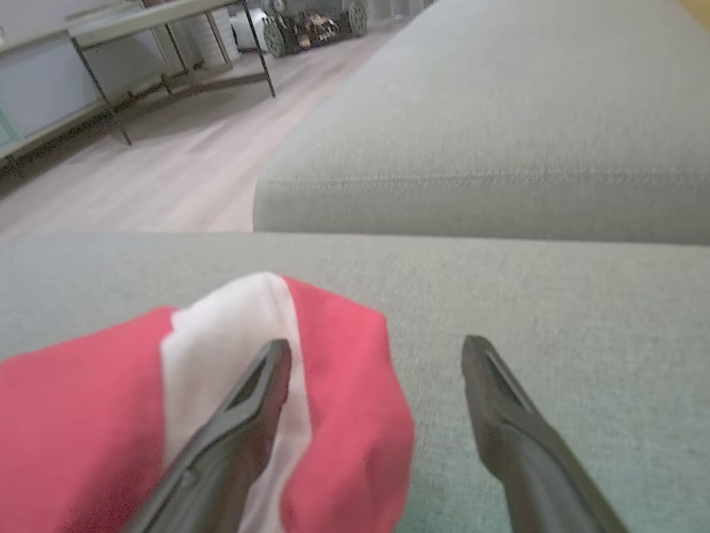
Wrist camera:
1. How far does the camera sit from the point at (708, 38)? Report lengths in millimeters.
Depth: 546 mm.
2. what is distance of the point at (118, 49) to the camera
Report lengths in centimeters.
Roughly 235.4 cm from the viewpoint.
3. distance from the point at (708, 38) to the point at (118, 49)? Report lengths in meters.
It comes to 2.599 m.
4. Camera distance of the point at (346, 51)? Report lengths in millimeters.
Depth: 2718 mm.
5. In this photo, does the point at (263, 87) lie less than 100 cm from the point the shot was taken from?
no
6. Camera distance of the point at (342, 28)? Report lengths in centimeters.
Roughly 300.4 cm from the viewpoint.
